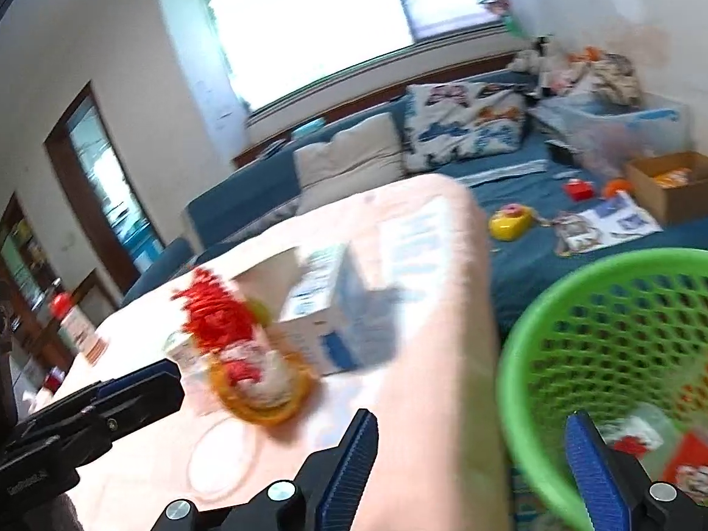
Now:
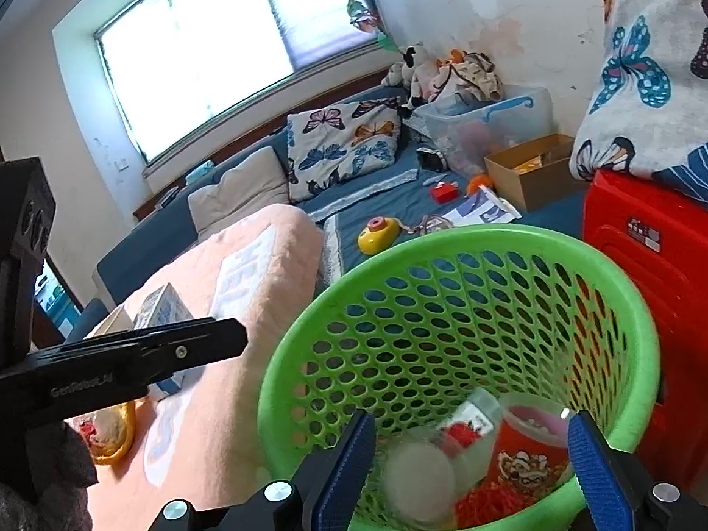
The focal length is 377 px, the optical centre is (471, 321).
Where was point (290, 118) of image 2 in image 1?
[411, 89]
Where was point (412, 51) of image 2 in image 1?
[543, 41]
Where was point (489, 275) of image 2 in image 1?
[700, 299]
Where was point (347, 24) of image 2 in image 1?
[473, 4]
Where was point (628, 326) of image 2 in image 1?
out of view
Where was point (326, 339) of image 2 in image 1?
[550, 336]
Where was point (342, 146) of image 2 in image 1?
[465, 125]
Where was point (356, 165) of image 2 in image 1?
[479, 146]
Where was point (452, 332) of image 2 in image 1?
[647, 346]
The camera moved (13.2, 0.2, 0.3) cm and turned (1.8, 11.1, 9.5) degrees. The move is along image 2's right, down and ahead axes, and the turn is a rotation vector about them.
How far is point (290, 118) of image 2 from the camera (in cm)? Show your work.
Match in image 1: (411, 89)
Lens distortion: too large to triangulate
Estimated depth ~ 156.5 cm
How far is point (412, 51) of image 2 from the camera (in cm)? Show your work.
Match in image 1: (543, 41)
Lens distortion: too large to triangulate
Estimated depth ~ 145.7 cm
